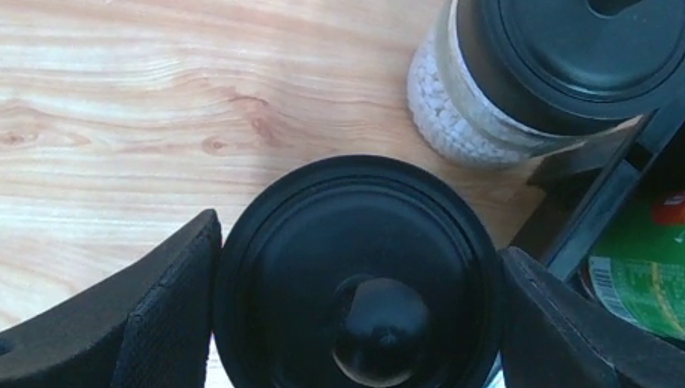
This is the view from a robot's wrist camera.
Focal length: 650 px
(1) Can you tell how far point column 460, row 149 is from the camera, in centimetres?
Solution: 23 cm or so.
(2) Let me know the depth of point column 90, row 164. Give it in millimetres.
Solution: Depth: 252 mm.
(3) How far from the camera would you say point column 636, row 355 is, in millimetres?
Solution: Close to 77 mm.
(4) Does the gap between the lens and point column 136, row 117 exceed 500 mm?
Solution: nope
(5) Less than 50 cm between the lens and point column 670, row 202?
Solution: yep
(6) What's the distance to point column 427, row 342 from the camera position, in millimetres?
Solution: The camera is 91 mm from point column 427, row 342.
